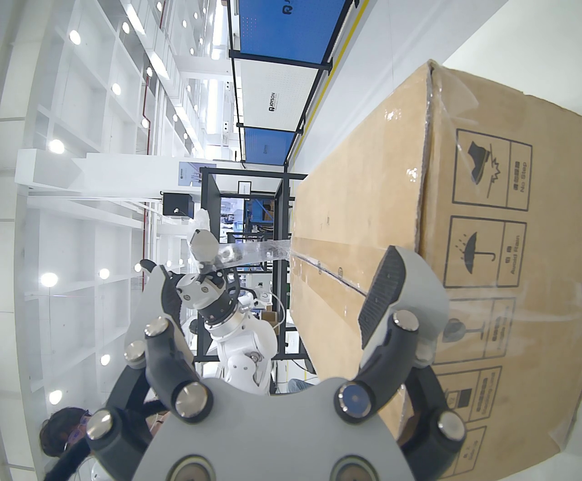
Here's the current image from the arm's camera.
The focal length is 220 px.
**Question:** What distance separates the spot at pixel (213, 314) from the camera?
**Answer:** 0.37m

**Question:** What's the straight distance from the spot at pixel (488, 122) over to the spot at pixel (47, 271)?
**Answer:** 4.22m

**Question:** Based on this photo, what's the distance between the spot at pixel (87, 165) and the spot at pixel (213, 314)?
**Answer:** 3.94m

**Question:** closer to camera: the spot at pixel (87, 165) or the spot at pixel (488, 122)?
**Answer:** the spot at pixel (488, 122)

